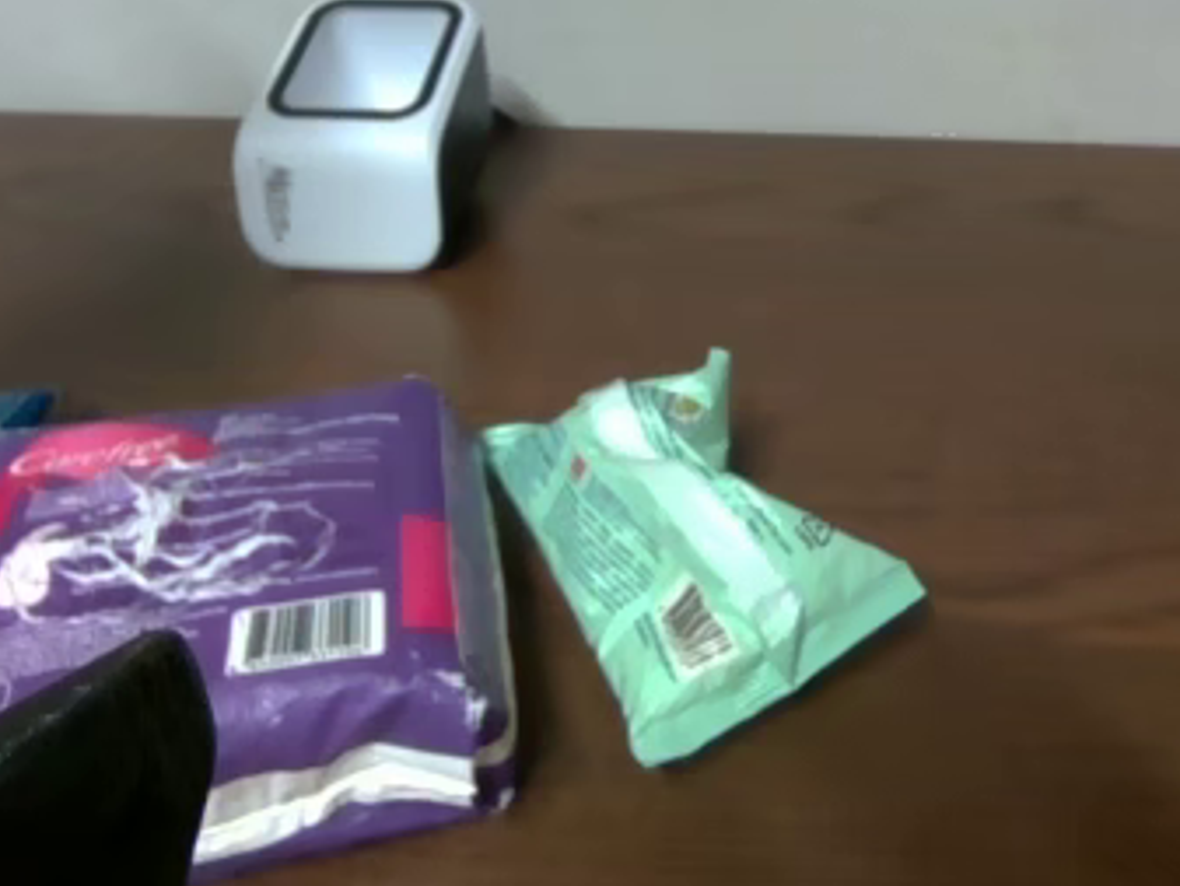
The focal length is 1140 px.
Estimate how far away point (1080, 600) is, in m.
0.324
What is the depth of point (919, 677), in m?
0.301
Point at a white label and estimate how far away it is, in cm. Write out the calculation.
Position in the image: (327, 628)
Opposite edges: (232, 643), (385, 621)
Apparent size = √((385 - 232)² + (643 - 621)²) = 155 px
Real size ≈ 3.2 cm
Distance = focal length × real size / apparent size = 1140 × 3.2 / 155 = 23.5 cm
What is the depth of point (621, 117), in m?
0.616
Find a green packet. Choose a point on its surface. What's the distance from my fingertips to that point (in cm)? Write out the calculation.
Where the fingertips would meet: pixel (754, 724), depth ≈ 9.5 cm
Green packet: pixel (723, 593), depth ≈ 28.5 cm
Ahead = object depth - fingertip depth = 28.5 - 9.5 = 19.0 cm
Right of the fingertips ≈ -0.8 cm
Down from the fingertips ≈ 3.7 cm
Total distance = √(ahead² + right² + down²) = √(19.0² + (-0.8)² + 3.7²) = 19.4 cm
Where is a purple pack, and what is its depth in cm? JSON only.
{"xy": [271, 527], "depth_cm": 26.7}
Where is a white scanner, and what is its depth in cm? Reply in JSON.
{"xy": [365, 131], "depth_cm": 46.1}
